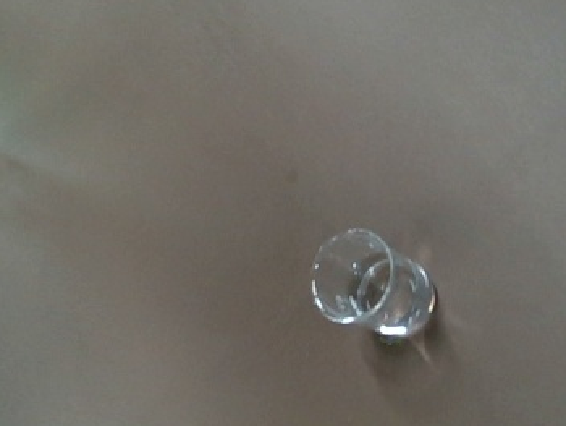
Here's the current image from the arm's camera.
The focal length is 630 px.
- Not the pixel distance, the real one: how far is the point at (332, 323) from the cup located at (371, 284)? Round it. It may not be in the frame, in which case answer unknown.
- 3 centimetres.
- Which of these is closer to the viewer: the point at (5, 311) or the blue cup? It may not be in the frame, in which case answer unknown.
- unknown
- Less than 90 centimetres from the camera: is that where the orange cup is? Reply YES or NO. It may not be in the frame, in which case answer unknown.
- unknown
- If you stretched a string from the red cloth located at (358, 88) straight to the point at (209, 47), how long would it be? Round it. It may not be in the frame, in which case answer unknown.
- unknown
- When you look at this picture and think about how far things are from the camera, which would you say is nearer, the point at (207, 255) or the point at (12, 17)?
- The point at (207, 255).
